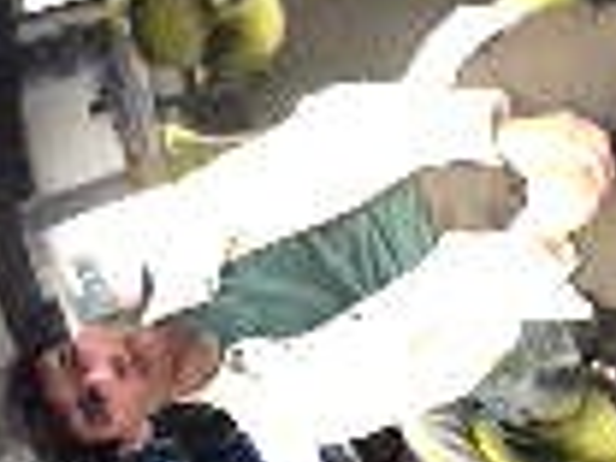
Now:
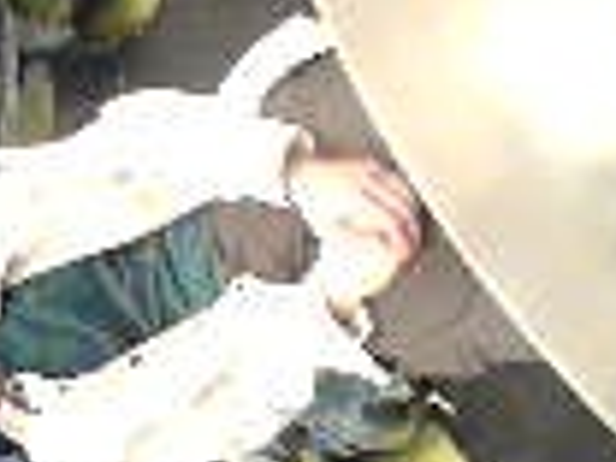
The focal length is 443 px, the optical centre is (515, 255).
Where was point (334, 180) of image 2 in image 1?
[538, 132]
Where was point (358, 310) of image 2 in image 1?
[564, 246]
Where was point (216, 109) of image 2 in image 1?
[413, 89]
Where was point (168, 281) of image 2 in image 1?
[380, 244]
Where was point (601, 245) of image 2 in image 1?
out of view
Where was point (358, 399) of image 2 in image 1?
[529, 367]
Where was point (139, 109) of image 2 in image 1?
[335, 100]
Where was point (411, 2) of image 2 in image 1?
out of view
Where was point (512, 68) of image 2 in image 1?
out of view
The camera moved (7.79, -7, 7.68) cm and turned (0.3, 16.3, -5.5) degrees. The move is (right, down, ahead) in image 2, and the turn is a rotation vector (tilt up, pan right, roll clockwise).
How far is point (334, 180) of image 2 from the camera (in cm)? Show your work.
Match in image 1: (538, 132)
Lens distortion: too large to triangulate
Depth ~ 42.0 cm
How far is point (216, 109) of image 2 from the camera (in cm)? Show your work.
Match in image 1: (413, 89)
Lens distortion: too large to triangulate
Depth ~ 44.7 cm
